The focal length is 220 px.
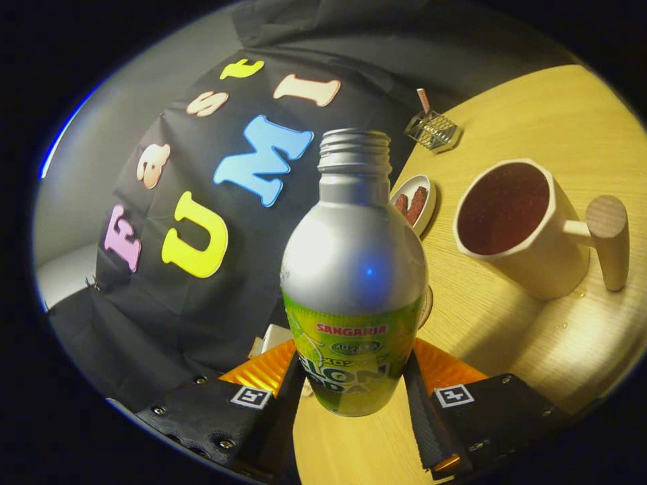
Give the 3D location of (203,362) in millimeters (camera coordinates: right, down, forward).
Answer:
(-604, 631, 792)

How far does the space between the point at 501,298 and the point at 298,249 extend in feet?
0.70

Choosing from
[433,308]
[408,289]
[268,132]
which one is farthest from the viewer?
[268,132]

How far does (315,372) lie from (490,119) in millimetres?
604

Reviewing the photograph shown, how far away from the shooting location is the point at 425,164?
1.854ft

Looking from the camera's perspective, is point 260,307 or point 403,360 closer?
point 403,360

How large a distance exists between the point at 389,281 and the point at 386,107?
0.95 m

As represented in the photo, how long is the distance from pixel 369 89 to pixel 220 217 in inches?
33.48

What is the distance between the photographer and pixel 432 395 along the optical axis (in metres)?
0.06

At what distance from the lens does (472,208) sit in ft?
0.49

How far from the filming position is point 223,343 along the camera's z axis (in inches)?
31.16

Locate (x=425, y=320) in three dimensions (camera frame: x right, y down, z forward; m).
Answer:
(0.136, 0.123, 0.259)

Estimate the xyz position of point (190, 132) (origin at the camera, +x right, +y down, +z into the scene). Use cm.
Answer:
(-60.9, -55.2, 71.9)

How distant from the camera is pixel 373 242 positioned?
0.245 feet

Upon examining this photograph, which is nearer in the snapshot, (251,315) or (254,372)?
(254,372)

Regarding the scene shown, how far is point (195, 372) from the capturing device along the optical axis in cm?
70.1

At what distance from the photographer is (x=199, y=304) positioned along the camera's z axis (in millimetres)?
773

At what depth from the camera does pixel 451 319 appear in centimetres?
21.5

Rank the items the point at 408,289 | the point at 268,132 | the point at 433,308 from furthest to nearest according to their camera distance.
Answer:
the point at 268,132, the point at 433,308, the point at 408,289

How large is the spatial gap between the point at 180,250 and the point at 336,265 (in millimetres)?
900

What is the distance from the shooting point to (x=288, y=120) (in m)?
0.74

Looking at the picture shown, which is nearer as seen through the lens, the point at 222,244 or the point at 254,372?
the point at 254,372

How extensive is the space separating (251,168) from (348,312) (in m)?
0.81
